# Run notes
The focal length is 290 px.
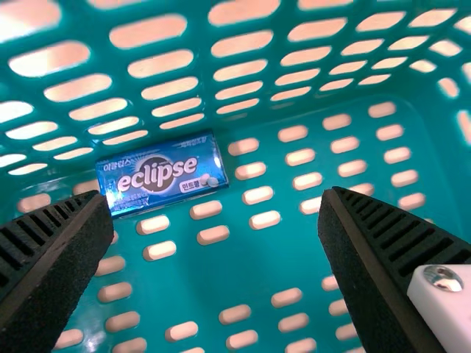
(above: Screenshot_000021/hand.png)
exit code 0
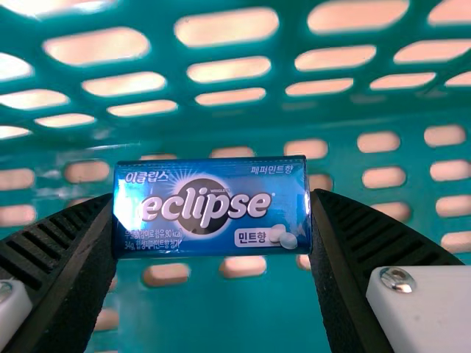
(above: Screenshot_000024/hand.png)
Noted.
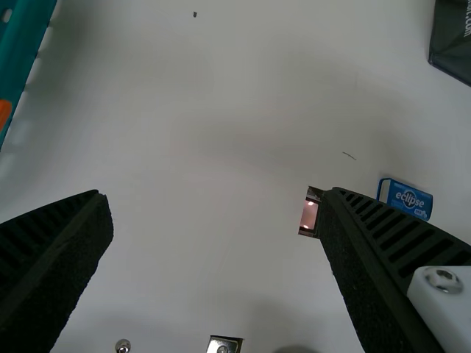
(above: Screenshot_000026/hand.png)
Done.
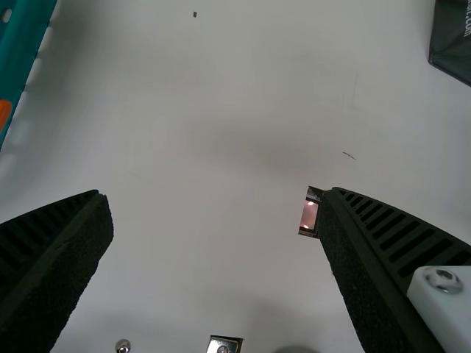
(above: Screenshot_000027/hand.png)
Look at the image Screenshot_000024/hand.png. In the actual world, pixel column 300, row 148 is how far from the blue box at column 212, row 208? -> 6.3cm.
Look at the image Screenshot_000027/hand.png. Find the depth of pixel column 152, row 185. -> 29.1cm.
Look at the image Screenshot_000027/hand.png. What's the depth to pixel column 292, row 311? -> 32.9cm.
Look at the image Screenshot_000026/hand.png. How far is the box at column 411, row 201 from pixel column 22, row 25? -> 45.0cm.
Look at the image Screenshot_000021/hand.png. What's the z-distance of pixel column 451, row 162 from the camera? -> 20.4cm.
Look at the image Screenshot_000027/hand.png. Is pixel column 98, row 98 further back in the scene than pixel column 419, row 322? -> Yep.
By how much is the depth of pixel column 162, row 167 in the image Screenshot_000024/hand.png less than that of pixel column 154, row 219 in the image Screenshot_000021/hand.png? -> 8.9cm.
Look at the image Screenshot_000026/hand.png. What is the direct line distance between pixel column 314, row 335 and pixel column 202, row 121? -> 27.9cm.
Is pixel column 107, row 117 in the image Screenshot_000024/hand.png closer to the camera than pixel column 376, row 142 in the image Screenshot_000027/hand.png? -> Yep.
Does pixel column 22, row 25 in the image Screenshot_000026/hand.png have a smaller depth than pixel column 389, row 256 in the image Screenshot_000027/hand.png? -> Nope.
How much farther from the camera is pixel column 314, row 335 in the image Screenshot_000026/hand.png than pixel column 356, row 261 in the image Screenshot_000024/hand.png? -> 25.7cm.
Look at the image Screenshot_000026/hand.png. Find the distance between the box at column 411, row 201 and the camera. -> 37.5cm.
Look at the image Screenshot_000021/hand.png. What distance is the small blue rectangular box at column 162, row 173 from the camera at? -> 17.6cm.
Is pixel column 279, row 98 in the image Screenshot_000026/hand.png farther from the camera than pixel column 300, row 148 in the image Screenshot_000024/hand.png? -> Yep.
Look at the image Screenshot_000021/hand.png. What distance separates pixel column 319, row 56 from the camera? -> 14.5cm.
